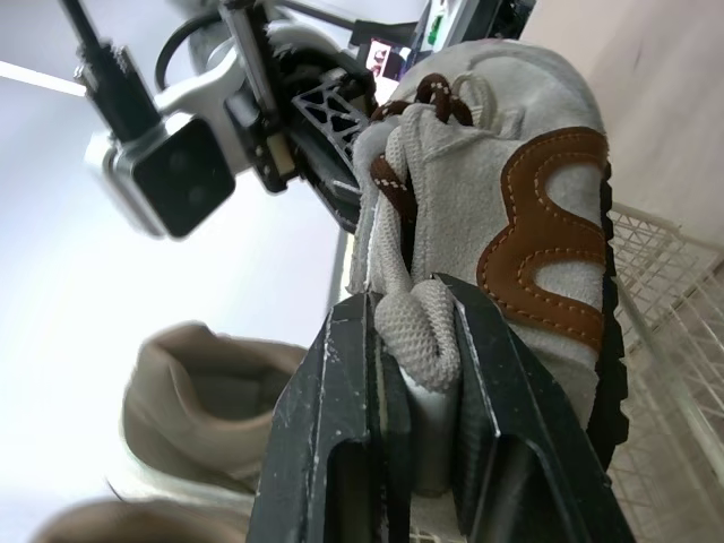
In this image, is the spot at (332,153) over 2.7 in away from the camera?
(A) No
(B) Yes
B
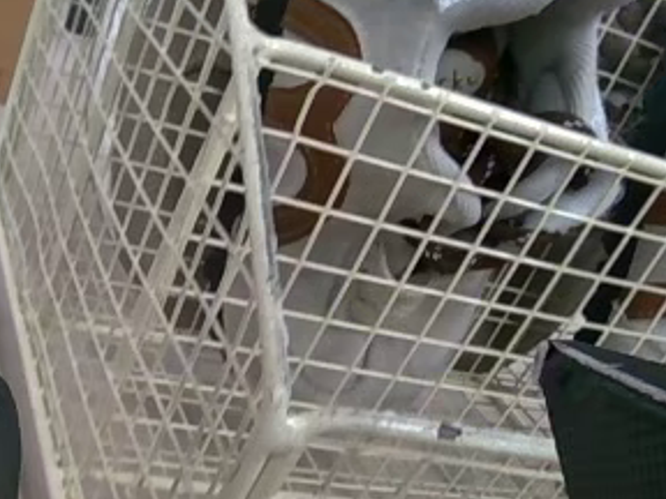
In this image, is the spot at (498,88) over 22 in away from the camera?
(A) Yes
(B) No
B
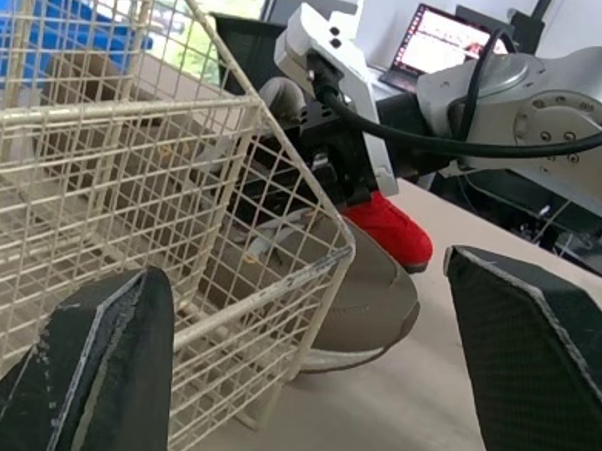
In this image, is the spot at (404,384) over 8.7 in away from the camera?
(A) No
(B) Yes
B
